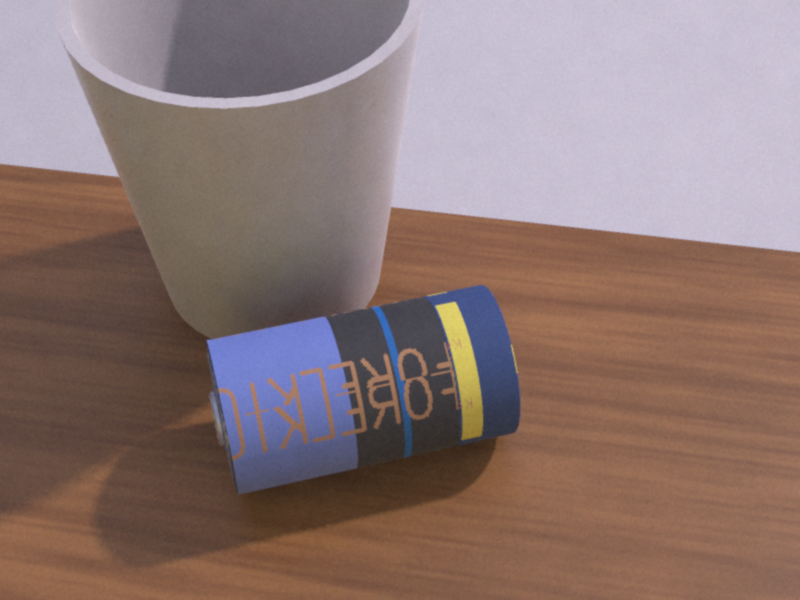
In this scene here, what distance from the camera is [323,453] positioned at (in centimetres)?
27.8

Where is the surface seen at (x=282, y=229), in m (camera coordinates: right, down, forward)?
(-0.025, -0.015, 0.287)

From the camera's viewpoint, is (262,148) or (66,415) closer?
(262,148)

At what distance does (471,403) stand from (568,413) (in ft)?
0.117

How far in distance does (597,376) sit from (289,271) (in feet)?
0.247

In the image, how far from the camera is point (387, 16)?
0.989 ft

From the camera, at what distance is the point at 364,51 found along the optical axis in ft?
1.034

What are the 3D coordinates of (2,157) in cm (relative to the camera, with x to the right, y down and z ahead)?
(-10.8, -3.9, 37.3)

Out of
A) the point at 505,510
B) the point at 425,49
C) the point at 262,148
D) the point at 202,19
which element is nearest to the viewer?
the point at 262,148

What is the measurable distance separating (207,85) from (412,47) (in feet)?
0.236

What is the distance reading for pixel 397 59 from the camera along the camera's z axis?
0.270 m

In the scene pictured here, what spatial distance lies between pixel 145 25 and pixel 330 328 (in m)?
0.085

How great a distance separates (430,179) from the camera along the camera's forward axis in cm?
36.4

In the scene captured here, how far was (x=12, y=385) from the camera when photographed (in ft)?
1.038

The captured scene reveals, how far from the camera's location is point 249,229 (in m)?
0.285

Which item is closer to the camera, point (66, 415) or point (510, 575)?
point (510, 575)

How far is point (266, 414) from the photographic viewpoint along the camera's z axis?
0.273 m
